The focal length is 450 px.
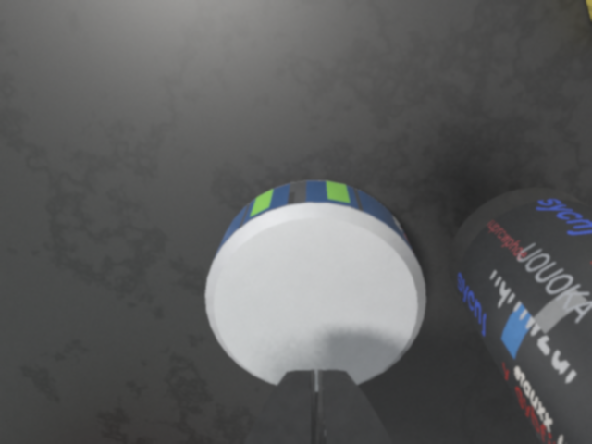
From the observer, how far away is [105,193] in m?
0.192

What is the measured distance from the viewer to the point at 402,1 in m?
0.160

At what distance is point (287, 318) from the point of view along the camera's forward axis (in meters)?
0.171

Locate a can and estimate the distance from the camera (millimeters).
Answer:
(315,284), 165 millimeters

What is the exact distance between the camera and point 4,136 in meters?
0.184

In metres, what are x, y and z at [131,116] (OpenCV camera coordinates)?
(-0.065, -0.042, 0.179)

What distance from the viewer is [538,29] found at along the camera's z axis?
162 mm

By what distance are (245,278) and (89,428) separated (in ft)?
0.503

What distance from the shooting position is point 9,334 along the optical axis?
22.2 centimetres

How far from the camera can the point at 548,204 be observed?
0.546 feet

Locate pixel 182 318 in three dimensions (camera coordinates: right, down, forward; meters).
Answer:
(-0.054, 0.046, 0.215)

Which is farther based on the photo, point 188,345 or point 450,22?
point 188,345

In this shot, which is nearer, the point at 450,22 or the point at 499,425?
the point at 450,22

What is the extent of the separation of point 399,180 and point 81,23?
0.446ft

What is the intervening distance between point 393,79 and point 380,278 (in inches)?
2.97

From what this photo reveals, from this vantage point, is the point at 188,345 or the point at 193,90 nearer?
the point at 193,90

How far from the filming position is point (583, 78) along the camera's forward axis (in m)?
0.168

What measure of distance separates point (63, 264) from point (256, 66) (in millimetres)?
126
